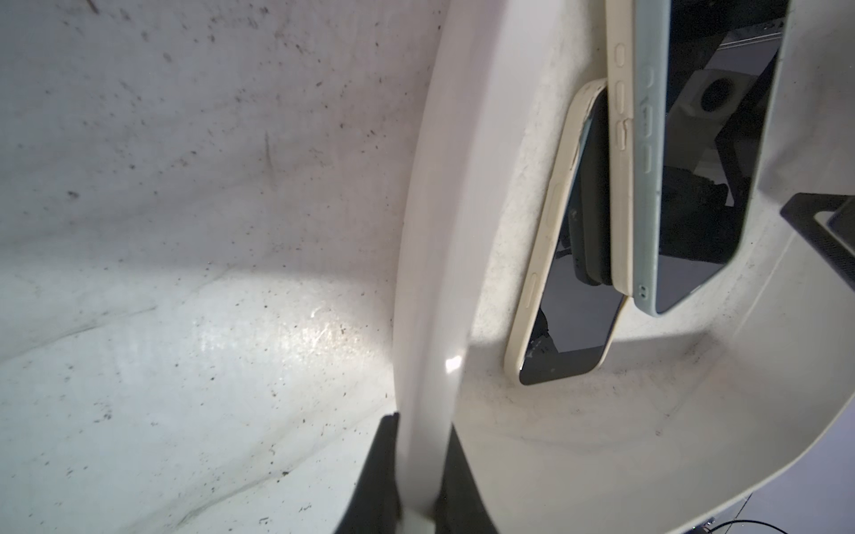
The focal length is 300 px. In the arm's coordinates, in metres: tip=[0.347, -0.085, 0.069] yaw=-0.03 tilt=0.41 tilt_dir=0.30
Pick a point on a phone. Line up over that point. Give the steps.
Phone: pixel (678, 101)
Where the gripper would land: (377, 338)
Offset right in the image ~ 0.123 m
Offset up in the image ~ 0.097 m
Image right, in the arm's axes = (cos(yaw), sin(yaw)) = (cos(-0.03), sin(-0.03)) = (1.000, -0.030)
Image up, in the arm's axes = (-sin(yaw), cos(yaw)) = (0.030, 1.000)
Move = offset right * image right + offset up * image up = 0.123 * (1.000, -0.030) + 0.097 * (0.030, 1.000) = (0.126, 0.093) m
Goal = tip + move = (0.347, -0.085) + (0.126, 0.093) = (0.473, 0.008) m
Distance to move = sqrt(0.126**2 + 0.093**2) = 0.157 m
Already lined up (within 0.02 m)? 0.157 >= 0.02, so no
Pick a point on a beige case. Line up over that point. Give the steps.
Beige case: pixel (568, 154)
Where the gripper would land: (377, 338)
Offset right in the image ~ 0.089 m
Offset up in the image ~ 0.078 m
Image right, in the arm's axes = (cos(yaw), sin(yaw)) = (cos(-0.03), sin(-0.03)) = (1.000, -0.030)
Image up, in the arm's axes = (-sin(yaw), cos(yaw)) = (0.030, 1.000)
Move = offset right * image right + offset up * image up = 0.089 * (1.000, -0.030) + 0.078 * (0.030, 1.000) = (0.091, 0.075) m
Goal = tip + move = (0.347, -0.085) + (0.091, 0.075) = (0.438, -0.010) m
Distance to move = sqrt(0.091**2 + 0.075**2) = 0.118 m
Already lined up (within 0.02 m)? 0.118 >= 0.02, so no
